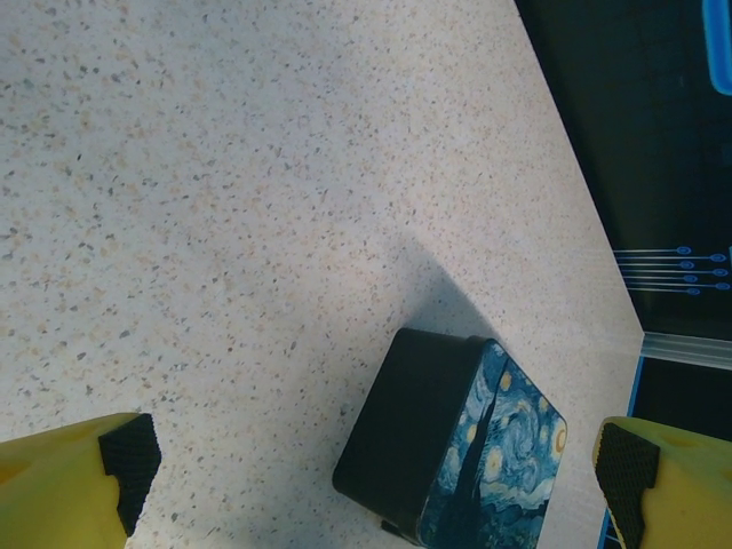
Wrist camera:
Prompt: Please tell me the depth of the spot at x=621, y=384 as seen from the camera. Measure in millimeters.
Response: Approx. 751 millimeters

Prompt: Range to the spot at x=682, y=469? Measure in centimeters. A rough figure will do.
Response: Approx. 7 centimeters

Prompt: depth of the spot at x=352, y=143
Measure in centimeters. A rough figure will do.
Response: Approx. 29 centimeters

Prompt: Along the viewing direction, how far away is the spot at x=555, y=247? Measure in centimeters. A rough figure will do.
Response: Approx. 53 centimeters

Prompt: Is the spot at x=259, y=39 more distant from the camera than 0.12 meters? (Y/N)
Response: Y

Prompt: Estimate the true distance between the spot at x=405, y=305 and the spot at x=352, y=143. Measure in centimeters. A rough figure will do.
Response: Approx. 13 centimeters

